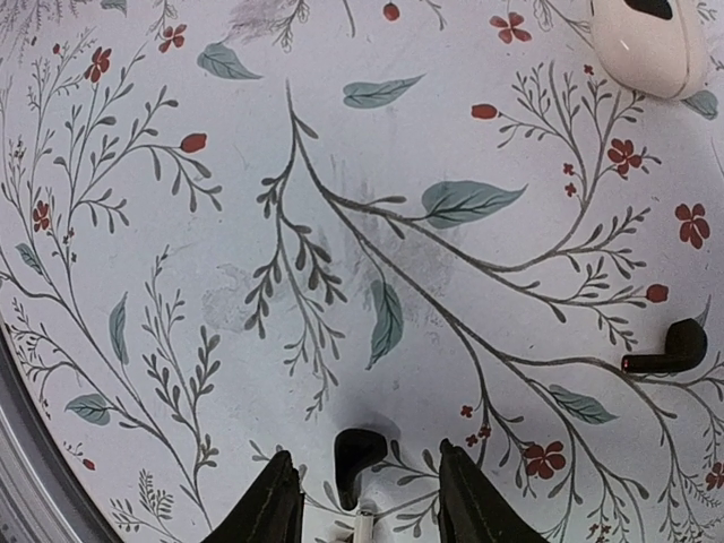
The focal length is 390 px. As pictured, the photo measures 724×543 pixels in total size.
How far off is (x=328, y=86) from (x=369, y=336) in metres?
0.082

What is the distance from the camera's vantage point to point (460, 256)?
0.112 meters

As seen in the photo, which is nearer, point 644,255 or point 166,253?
point 644,255

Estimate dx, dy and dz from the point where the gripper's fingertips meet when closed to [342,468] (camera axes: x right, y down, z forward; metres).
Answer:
(-0.008, 0.010, 0.016)

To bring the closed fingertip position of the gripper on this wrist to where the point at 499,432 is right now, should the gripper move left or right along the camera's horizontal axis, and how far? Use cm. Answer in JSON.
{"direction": "right", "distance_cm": 4.2}

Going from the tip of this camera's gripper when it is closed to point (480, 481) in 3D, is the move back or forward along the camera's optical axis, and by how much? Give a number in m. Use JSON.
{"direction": "back", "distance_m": 0.021}

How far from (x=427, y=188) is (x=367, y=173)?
0.019 meters

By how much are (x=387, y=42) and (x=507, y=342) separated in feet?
0.344

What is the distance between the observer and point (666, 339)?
0.100m

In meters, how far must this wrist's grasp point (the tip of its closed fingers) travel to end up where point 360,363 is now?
0.033

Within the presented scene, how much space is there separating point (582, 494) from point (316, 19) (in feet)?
0.638

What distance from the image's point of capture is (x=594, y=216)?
10.6cm

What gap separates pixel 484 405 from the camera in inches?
4.36

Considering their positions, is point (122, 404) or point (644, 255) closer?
point (644, 255)

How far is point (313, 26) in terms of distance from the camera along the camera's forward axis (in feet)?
0.390

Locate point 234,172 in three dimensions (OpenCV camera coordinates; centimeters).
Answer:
(-4.3, -3.3, 12.3)

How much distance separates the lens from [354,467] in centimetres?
10.8

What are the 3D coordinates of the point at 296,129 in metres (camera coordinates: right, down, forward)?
(-0.022, -0.046, 0.120)

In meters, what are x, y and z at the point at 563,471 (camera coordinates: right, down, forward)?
(0.068, 0.068, 0.106)

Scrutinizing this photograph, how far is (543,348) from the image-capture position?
10.8 centimetres

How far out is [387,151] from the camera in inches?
4.54

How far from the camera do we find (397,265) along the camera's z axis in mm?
115

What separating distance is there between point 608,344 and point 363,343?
0.079m

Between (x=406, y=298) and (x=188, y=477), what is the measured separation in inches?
4.38
